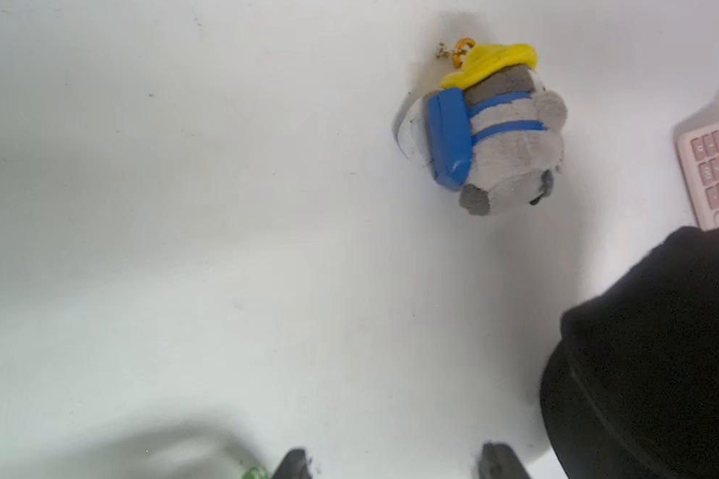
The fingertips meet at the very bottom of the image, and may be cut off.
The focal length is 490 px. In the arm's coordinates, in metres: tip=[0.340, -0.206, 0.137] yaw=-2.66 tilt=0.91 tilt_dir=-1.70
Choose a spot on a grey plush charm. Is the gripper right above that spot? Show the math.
Grey plush charm: pixel (498, 141)
Where the gripper would land: (218, 392)
Offset right in the picture ≈ 0.110 m
Offset up in the picture ≈ 0.104 m
Picture right, in the arm's axes = (cos(yaw), sin(yaw)) = (cos(-2.66), sin(-2.66)) = (-0.886, -0.463)
Picture up, in the arm's axes = (-sin(yaw), cos(yaw)) = (0.463, -0.886)
Move = offset right · picture right + offset up · picture up = 0.110 · (-0.886, -0.463) + 0.104 · (0.463, -0.886) = (-0.049, -0.143) m
Target = tip + move = (0.340, -0.206) + (-0.049, -0.143) = (0.291, -0.349) m
Distance to move = √((-0.049)² + (-0.143)²) = 0.151 m
Lined up (within 0.02 m)? 0.151 ≥ 0.02, so no
